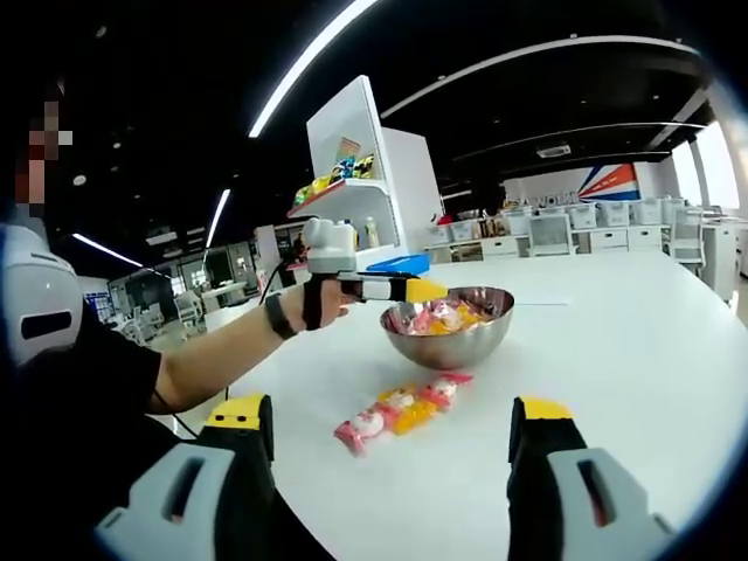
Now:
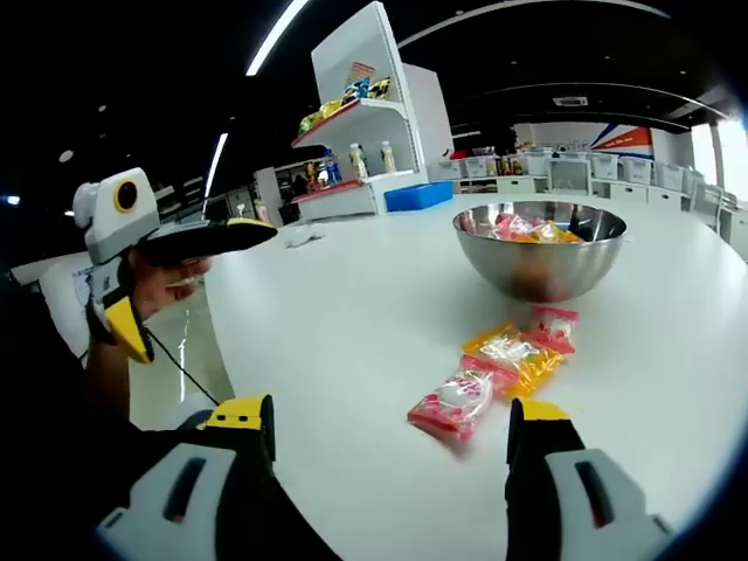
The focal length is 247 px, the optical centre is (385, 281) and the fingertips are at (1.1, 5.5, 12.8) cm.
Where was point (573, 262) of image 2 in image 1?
[462, 342]
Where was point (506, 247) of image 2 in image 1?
[409, 338]
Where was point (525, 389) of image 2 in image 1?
[404, 425]
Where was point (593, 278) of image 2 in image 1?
[486, 348]
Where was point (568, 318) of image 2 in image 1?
[460, 381]
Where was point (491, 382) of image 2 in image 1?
[381, 418]
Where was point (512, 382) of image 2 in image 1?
[396, 420]
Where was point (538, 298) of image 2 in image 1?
[439, 368]
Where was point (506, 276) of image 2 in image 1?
[412, 356]
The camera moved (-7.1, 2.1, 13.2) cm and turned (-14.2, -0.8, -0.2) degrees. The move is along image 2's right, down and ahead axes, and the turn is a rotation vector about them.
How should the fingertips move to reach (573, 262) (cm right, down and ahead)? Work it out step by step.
Same point in image 1: (462, 342)
Lens distortion: too large to triangulate
Depth ≈ 14.5 cm
Right of the camera ≈ 14.1 cm
Down from the camera ≈ -1.4 cm
From the fingertips = (right, down, depth) - fingertips = (14.1, -1.4, 14.5) - (1.1, 5.5, 12.8) = (13.0, -6.9, 1.7) cm
Would the fingertips close on that exact spot? no
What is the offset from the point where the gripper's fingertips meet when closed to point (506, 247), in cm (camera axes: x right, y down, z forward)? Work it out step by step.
Same point in image 1: (409, 338)
Lens distortion: too large to triangulate
Depth ≈ 17.1 cm
Right of the camera ≈ 9.3 cm
Down from the camera ≈ -2.6 cm
From the fingertips = (right, down, depth) - fingertips = (9.3, -2.6, 17.1) - (1.1, 5.5, 12.8) = (8.2, -8.1, 4.3) cm
Would the fingertips close on that exact spot? no
